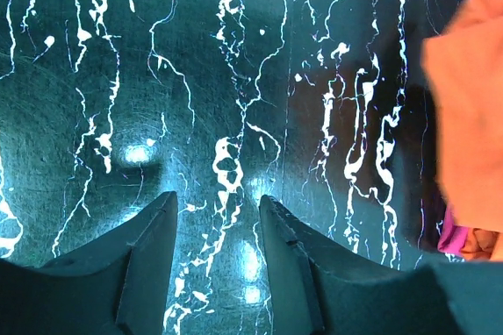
Seen from the camera, the orange cloth at x=463, y=58 lies at a depth of 277 mm.
In the left-right direction, the orange cloth at x=463, y=58 is displaced from the claw by 197 mm to the right.
